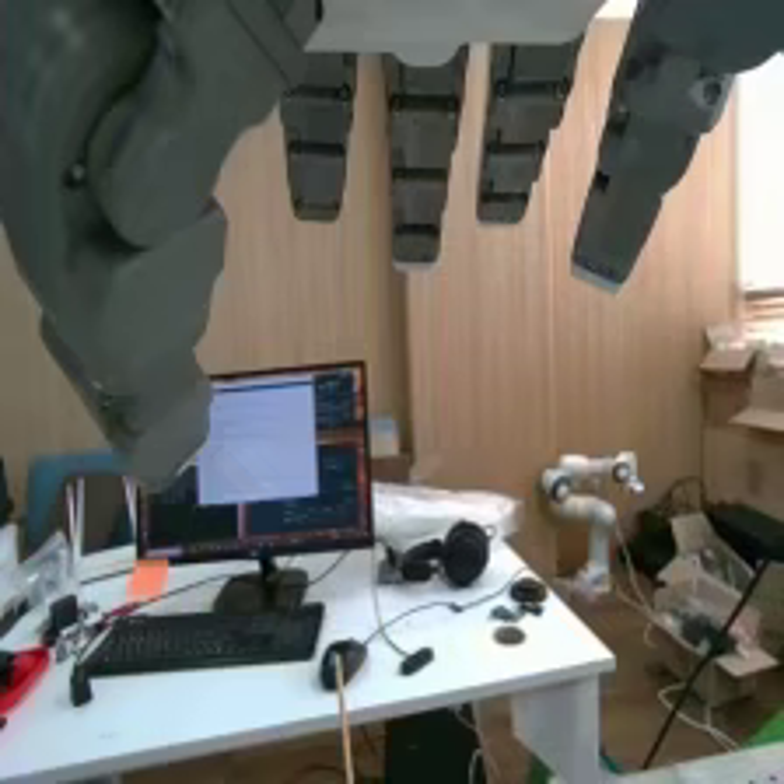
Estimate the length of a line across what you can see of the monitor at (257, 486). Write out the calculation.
True size: about 46.4 cm
Opposite edges: (166, 491), (369, 481)
Size in pixels = sqrt((369 - 166)^2 + (491 - 481)^2) = 203 px
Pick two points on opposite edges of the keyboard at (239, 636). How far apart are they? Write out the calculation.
True size: about 44.2 cm
Opposite edges: (94, 648), (318, 631)
Size in pixels = sqrt((318 - 94)^2 + (648 - 631)^2) = 225 px
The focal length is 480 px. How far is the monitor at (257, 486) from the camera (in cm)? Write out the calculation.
Depth = focal length * true size / size in pixels = 480 * 46.4 / 203 = 109.7 cm
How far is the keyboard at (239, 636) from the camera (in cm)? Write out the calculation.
Depth = focal length * true size / size in pixels = 480 * 44.2 / 225 = 94.3 cm
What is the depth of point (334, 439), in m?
1.098
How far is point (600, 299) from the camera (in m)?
2.870
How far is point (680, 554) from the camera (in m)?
2.384
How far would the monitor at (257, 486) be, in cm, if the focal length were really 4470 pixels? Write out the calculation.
Depth = focal length * true size / size in pixels = 4470 * 46.4 / 203 = 1021.7 cm
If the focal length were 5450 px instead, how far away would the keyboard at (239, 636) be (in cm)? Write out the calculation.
Depth = focal length * true size / size in pixels = 5450 * 44.2 / 225 = 1070.6 cm
